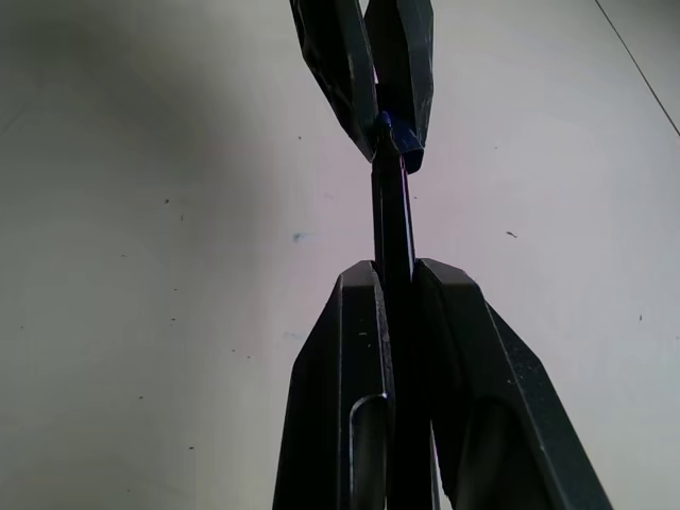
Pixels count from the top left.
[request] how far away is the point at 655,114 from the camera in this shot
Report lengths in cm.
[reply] 23.4 centimetres
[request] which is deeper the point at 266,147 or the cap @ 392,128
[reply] the point at 266,147
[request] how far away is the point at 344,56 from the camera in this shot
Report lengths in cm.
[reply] 9.8 centimetres
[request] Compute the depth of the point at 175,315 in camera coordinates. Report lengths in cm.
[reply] 15.0 centimetres
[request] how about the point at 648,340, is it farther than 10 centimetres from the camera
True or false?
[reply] true
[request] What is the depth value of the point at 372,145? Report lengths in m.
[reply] 0.107 metres
